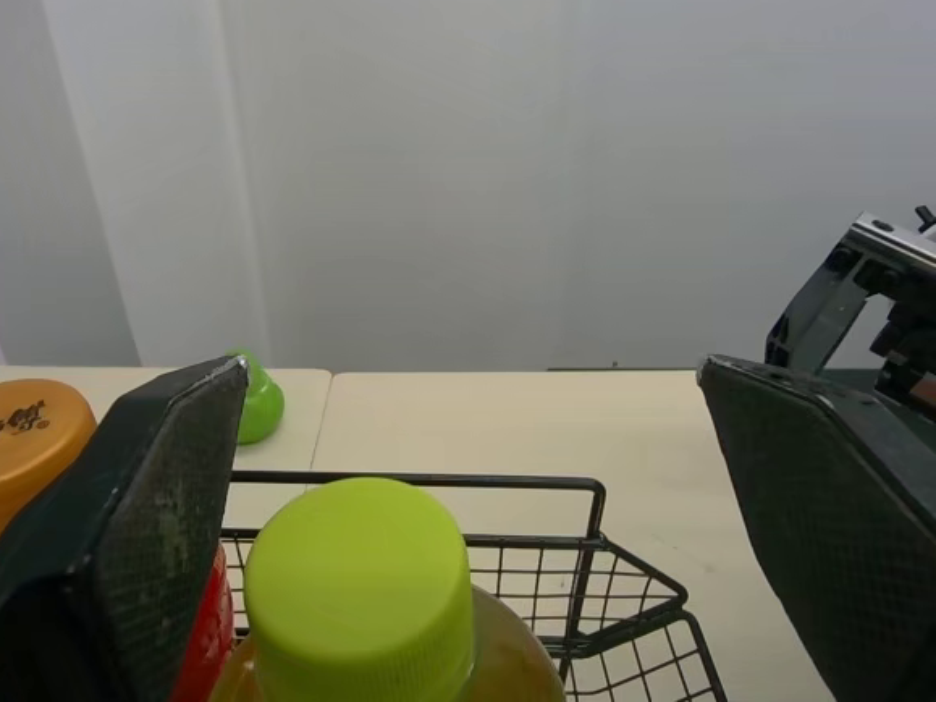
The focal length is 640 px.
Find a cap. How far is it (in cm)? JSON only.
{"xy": [359, 589], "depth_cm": 7.5}
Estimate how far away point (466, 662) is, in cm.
8.3
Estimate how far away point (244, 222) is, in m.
0.905
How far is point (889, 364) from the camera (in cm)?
19.1
